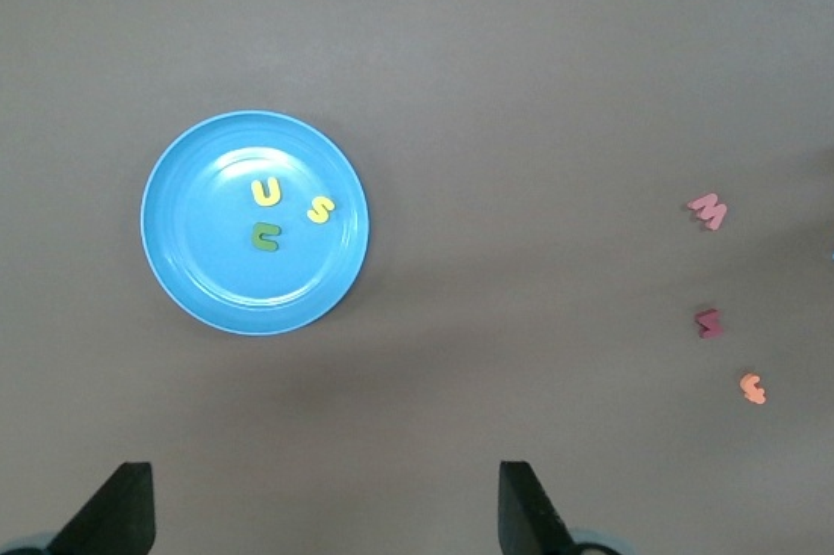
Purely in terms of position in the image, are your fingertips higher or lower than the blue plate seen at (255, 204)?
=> lower
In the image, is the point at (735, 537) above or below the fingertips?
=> below
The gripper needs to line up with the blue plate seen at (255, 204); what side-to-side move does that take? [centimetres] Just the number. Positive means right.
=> -8.9
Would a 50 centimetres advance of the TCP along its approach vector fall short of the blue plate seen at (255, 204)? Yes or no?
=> no
